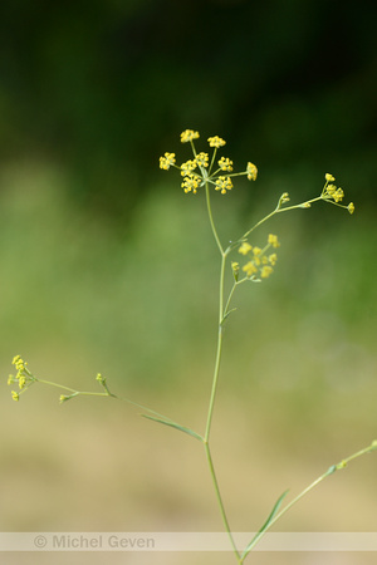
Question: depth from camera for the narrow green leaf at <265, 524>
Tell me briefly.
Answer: The narrow green leaf at <265, 524> has a depth from the camera of 27.3 centimetres.

